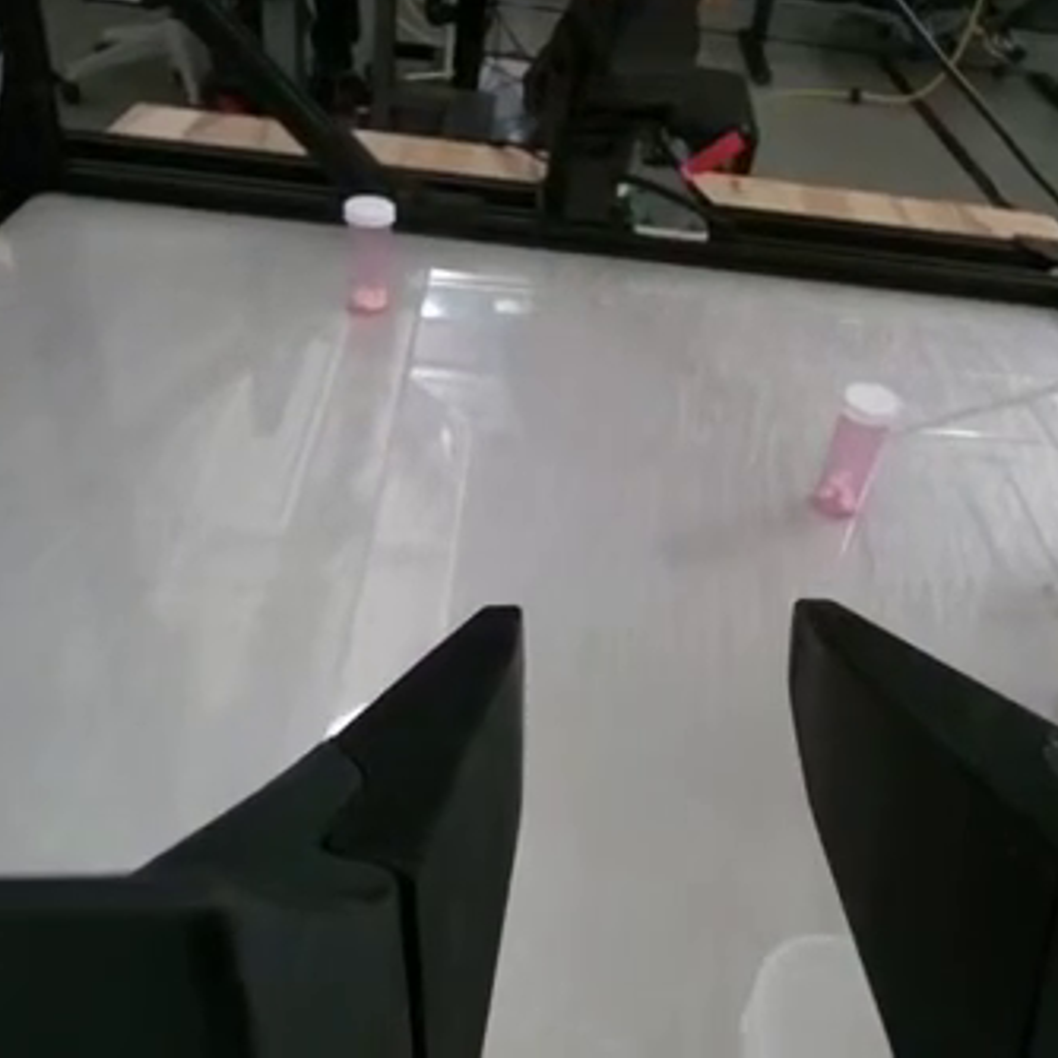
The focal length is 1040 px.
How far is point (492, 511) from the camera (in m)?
0.46
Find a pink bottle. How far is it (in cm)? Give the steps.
Position in the image: (872, 410)
Opposite edges: (827, 514), (879, 385)
Size in pixels = √((879 - 827)² + (514 - 385)²) = 139 px
Actual size ≈ 6.6 cm
Depth = focal length × actual size / size in pixels = 1040 × 6.6 / 139 = 49.4 cm
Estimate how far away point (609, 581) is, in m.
0.44
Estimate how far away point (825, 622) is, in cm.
10.0
